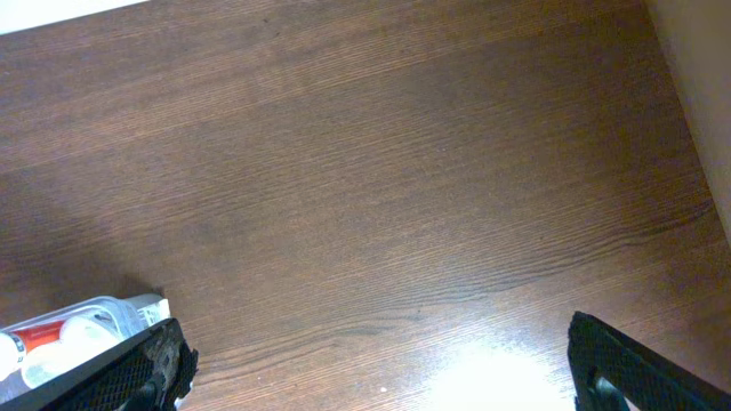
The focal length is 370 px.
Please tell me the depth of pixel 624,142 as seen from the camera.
43.3 cm
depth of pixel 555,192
42.3 cm
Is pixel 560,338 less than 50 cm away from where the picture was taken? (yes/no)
Yes
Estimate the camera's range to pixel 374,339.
39.7 cm
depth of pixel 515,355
40.6 cm
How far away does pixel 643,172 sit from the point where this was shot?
43.2 cm
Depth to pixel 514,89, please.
42.9 cm
